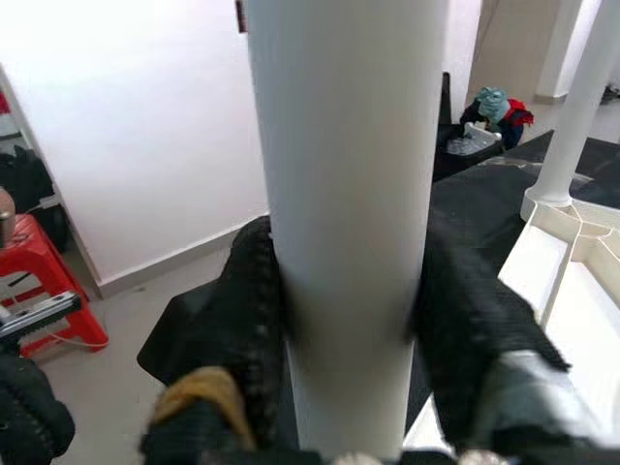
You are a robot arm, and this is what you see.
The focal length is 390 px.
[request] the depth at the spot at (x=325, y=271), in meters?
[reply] 0.067 meters.
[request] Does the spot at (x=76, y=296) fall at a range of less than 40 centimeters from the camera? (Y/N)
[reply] Y
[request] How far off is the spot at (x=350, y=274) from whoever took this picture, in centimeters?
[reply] The camera is 6.7 centimeters from the spot at (x=350, y=274).
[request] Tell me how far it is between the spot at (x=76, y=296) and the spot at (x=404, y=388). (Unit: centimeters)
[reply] Around 21.9 centimeters, point to point.
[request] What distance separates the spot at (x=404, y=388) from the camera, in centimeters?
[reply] That's 9.2 centimeters.
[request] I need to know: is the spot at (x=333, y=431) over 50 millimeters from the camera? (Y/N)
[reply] Y
